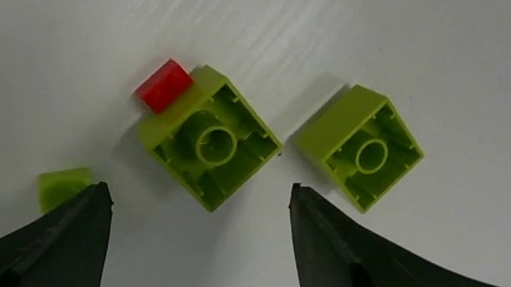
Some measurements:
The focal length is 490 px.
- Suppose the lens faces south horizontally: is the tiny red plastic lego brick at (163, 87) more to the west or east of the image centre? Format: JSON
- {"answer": "east"}
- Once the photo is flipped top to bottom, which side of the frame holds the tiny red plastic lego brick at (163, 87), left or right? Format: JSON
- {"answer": "left"}
